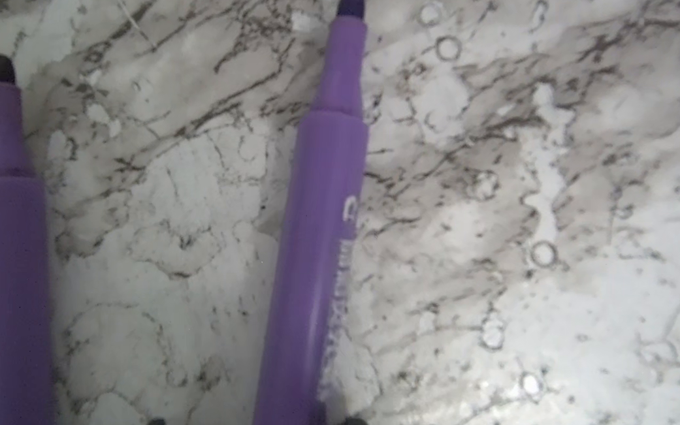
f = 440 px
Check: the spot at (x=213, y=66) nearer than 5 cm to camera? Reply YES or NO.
NO

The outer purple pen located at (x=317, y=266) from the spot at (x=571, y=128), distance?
6.3 cm

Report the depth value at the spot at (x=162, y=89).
9.3 cm

